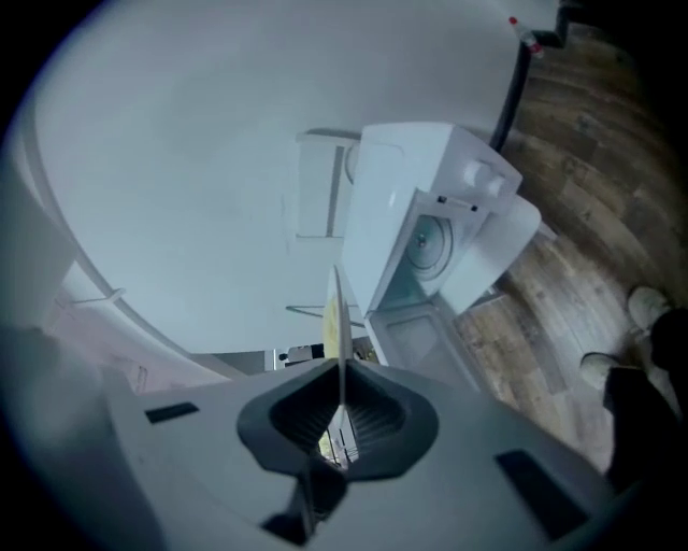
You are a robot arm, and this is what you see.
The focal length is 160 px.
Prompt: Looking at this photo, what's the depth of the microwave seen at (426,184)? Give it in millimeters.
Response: 183 mm.

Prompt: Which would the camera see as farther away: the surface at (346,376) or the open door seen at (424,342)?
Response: The open door seen at (424,342).

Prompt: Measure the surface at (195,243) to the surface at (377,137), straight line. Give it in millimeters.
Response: 706 mm.

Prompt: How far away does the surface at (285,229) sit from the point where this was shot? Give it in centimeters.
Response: 56.8 cm.

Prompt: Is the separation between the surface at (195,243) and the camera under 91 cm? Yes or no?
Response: Yes.

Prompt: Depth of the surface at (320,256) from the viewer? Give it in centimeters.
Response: 70.4 cm.

